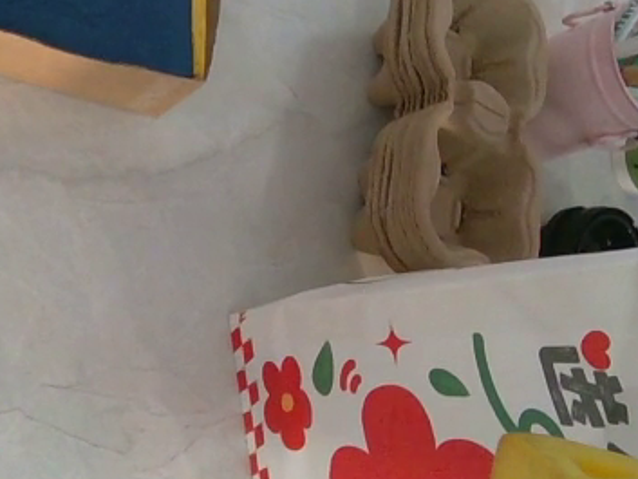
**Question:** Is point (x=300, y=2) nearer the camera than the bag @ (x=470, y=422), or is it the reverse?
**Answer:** The bag @ (x=470, y=422) is closest.

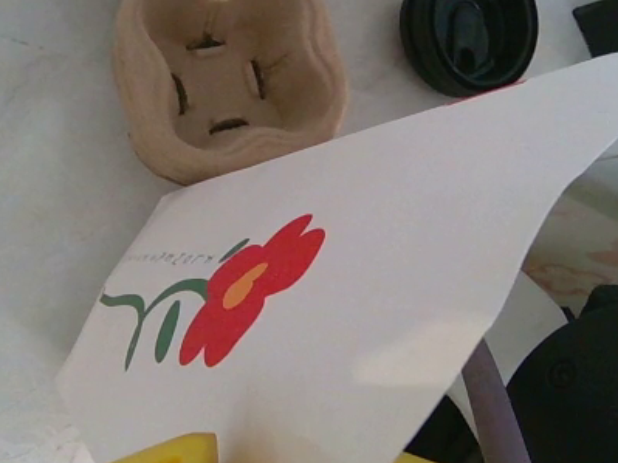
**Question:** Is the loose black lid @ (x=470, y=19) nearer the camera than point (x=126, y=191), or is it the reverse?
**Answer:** Point (x=126, y=191) is closest.

